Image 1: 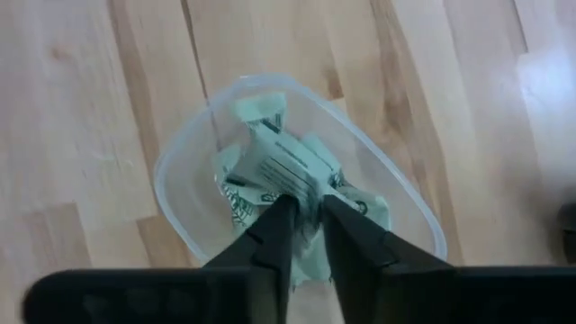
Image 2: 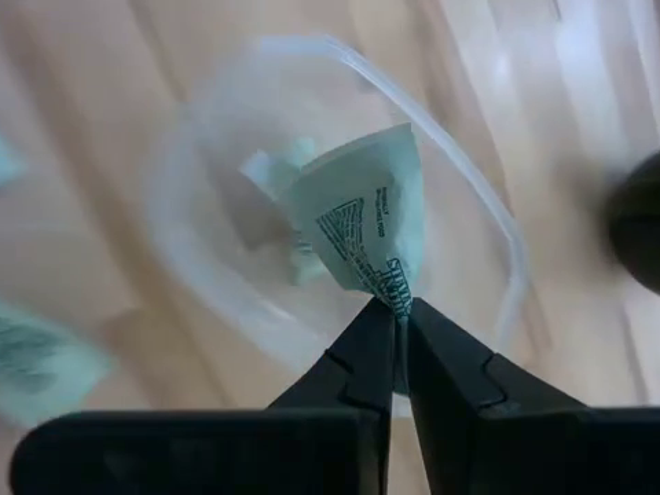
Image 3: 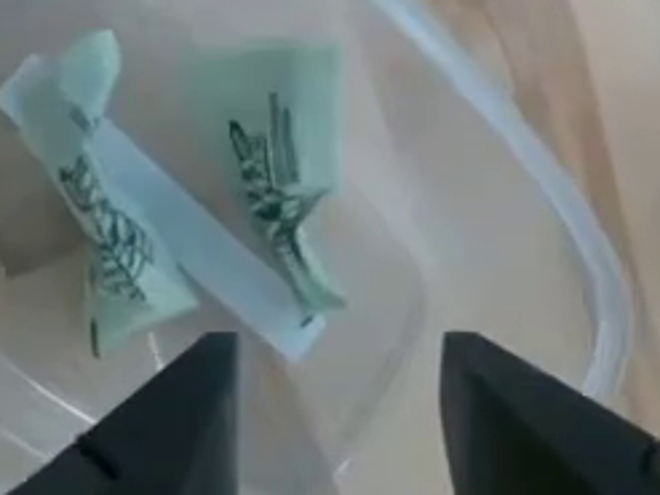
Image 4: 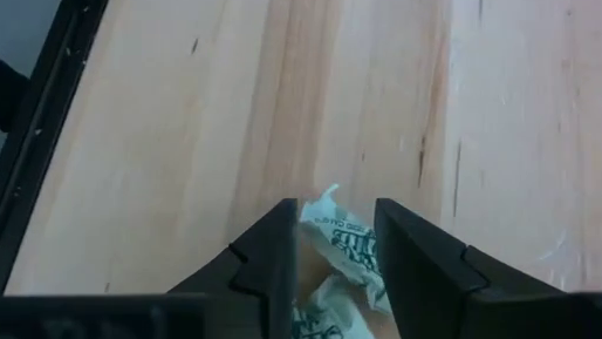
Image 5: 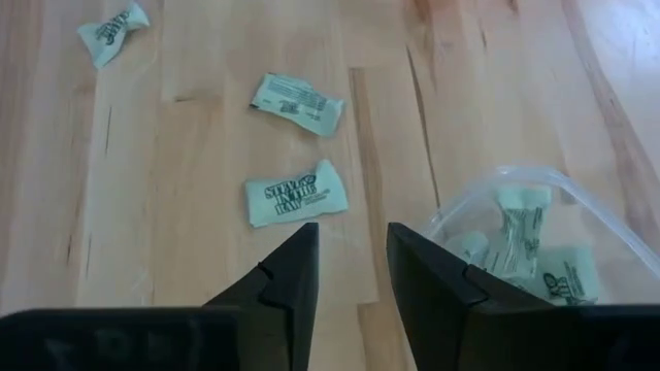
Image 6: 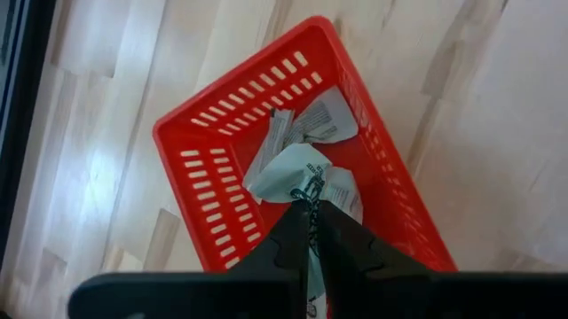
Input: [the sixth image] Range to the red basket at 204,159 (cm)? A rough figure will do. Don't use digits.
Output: eighteen centimetres
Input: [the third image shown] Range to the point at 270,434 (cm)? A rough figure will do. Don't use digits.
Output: nineteen centimetres
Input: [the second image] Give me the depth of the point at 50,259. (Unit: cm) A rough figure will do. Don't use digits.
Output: sixteen centimetres
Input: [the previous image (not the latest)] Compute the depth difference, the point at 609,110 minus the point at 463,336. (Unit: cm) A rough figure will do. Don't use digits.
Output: sixteen centimetres
